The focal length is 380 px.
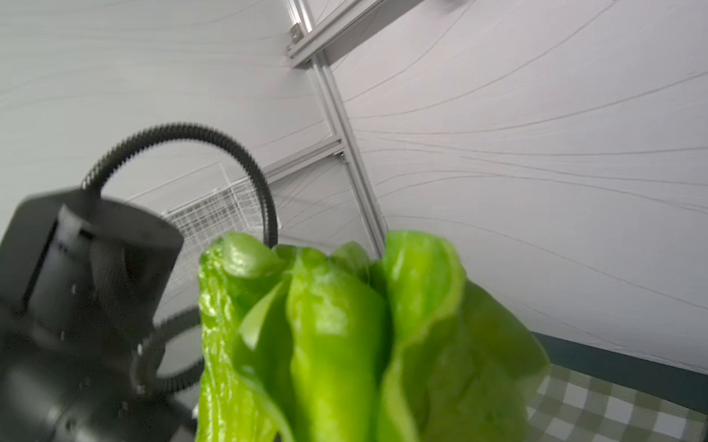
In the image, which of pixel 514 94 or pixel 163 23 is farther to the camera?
pixel 163 23

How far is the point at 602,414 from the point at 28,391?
569 millimetres

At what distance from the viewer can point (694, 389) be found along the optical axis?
480 millimetres

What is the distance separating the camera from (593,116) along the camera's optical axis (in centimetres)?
45.6

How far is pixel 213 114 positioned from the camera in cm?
67.1

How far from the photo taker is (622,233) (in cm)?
49.8

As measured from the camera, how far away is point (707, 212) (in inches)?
16.85

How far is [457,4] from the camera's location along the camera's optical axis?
0.50 metres

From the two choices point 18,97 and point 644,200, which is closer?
point 644,200

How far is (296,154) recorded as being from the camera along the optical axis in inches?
30.06

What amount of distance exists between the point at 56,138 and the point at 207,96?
0.794 feet

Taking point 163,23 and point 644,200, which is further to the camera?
point 163,23

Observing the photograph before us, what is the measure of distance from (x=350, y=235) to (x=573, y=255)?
43.3cm

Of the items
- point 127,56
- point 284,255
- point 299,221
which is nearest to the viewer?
point 284,255

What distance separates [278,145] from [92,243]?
602 millimetres

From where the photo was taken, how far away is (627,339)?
55.6cm

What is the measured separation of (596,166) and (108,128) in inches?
27.25

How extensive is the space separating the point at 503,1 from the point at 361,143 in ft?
1.24

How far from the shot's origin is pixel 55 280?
16.3 cm

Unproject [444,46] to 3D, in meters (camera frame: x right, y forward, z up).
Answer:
(0.125, 0.547, 0.230)

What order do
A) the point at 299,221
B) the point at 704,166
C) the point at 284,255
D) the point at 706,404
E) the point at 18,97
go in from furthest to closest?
the point at 299,221 → the point at 18,97 → the point at 706,404 → the point at 704,166 → the point at 284,255

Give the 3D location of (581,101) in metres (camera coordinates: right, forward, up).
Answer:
(0.258, 0.457, 0.128)

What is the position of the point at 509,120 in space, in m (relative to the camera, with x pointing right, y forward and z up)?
(0.208, 0.531, 0.126)
